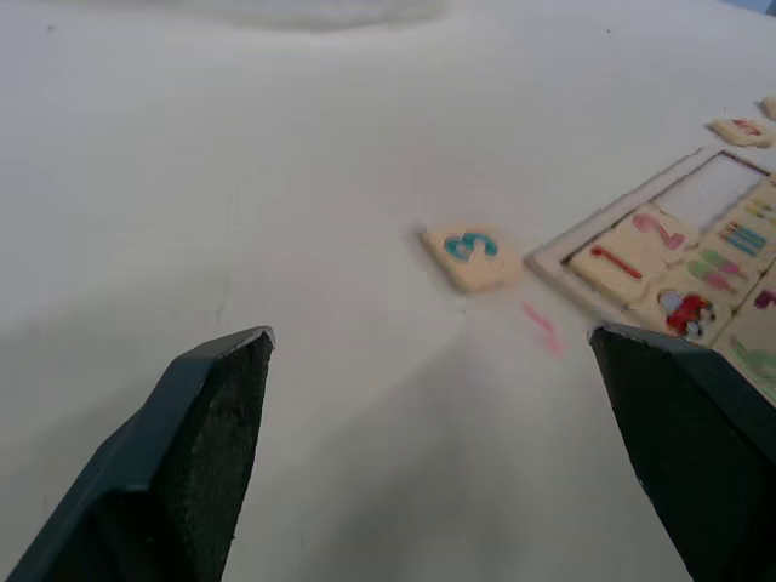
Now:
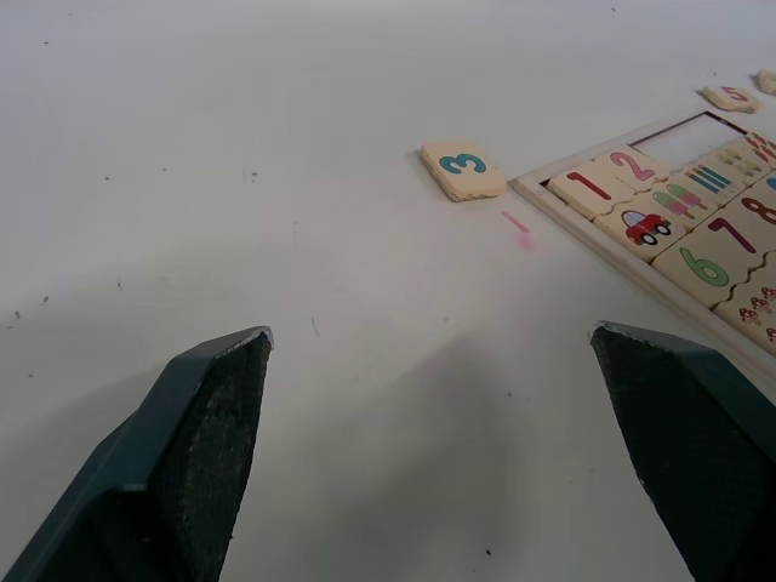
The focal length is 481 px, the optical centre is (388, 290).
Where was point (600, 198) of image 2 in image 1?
[631, 277]
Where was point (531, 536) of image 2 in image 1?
out of view
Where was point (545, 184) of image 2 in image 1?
[566, 263]
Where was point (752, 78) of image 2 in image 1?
[758, 105]
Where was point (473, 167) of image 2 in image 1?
[483, 249]
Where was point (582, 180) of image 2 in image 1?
[607, 255]
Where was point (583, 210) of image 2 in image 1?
[614, 295]
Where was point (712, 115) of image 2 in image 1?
[728, 155]
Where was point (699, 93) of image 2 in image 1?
[709, 129]
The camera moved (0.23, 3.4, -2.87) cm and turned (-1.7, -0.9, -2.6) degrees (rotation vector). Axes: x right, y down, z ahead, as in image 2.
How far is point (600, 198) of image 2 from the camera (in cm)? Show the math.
Match in image 1: (631, 277)
Lens distortion: small
Without the rotation = (631, 277) rotated by (1.7, 0.9, 2.6) degrees = (641, 274)
Disparity in y = 274 − 198 = 76 px
Pixels from centre = 274 − 290 = -16 px
Depth = (focal length × move down − pixels from centre × move ahead) / disparity = (481 × 3.4 − (-16) × (-2.87)) / 76 = (1635.4 − 45.92) / 76 = 1589.48 / 76 = 20.9 cm
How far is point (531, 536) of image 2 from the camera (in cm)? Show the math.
Match in image 1: out of view, so can't triangulate
Estimated depth ≈ 11.1 cm
